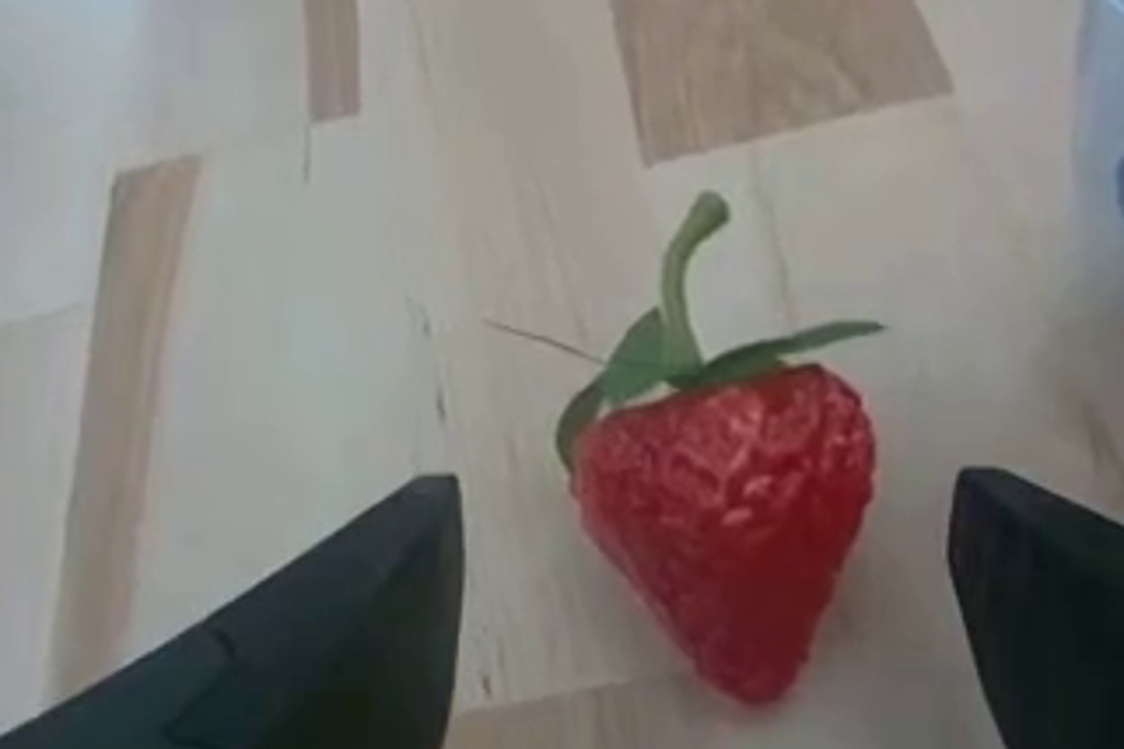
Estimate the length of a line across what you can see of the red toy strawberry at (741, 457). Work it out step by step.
Physical span ≈ 3.5 cm
Edges: (602, 370), (857, 530)
Span in pixels = √((857 − 602)² + (530 − 370)²) = 301 px
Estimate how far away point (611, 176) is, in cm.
17.0
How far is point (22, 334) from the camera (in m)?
0.18
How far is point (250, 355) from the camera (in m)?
0.17
